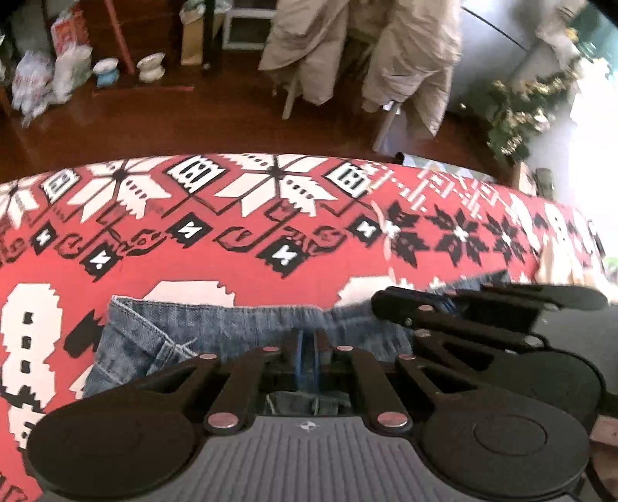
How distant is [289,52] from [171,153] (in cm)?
48.9

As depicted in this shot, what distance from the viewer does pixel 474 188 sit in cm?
28.6

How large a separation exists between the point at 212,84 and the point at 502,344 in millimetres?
1301

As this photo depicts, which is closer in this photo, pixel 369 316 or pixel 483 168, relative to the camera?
pixel 369 316

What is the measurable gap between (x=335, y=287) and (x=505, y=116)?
1365 millimetres

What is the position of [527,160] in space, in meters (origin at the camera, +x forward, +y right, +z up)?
(1.063, 1.104, 0.554)

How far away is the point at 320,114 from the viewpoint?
1022 mm

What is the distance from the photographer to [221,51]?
1106 mm

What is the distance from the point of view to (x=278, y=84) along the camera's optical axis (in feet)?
2.83

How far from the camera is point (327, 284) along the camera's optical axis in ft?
0.64

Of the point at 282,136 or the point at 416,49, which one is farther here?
the point at 282,136

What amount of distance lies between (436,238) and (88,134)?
1207 mm

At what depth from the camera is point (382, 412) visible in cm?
6.2

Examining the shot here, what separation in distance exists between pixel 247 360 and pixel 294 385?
0.063ft

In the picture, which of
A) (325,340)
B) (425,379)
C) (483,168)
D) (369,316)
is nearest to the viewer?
(425,379)

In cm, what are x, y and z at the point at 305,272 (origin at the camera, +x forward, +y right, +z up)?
(19.4, -0.2, -0.2)

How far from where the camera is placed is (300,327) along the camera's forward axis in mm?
172

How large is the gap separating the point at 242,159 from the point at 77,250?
14.9cm

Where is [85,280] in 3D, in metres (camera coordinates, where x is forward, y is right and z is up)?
(0.152, -0.152, -0.007)

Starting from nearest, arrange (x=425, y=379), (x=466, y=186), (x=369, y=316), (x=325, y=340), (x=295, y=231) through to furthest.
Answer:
(x=425, y=379)
(x=325, y=340)
(x=369, y=316)
(x=295, y=231)
(x=466, y=186)

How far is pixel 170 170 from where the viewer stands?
199 mm

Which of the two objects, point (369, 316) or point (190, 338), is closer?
point (190, 338)

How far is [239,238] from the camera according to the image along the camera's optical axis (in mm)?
192
